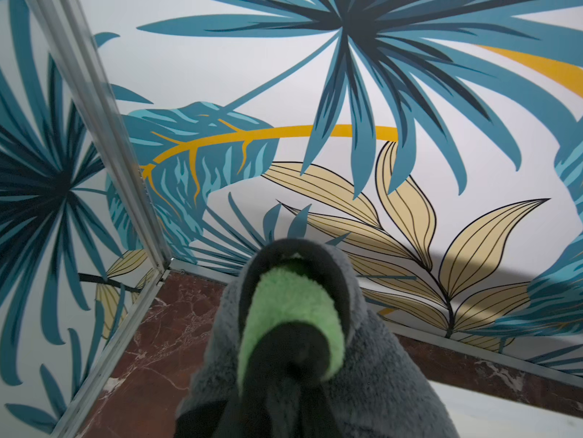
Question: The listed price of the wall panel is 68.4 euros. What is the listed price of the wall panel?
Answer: The listed price of the wall panel is 68.4 euros.

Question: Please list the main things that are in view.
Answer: Patterned wall panels, grey cloth, green fuzzy item, reddish-brown marbled surface, dark gripper

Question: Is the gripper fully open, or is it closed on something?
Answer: Apparently closed on something

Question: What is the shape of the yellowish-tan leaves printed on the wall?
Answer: The yellowish-tan leaves are elongated ovals that taper to points.

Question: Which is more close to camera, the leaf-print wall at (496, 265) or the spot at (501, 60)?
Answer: the spot at (501, 60)

